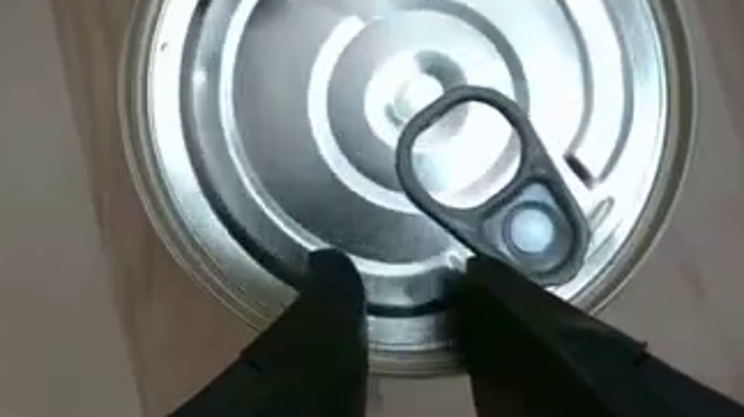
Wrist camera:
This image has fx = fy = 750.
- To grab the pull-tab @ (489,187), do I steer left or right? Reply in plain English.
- Right, that's it.
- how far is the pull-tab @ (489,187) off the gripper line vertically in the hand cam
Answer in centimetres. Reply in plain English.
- Offset is 1.2 centimetres up.
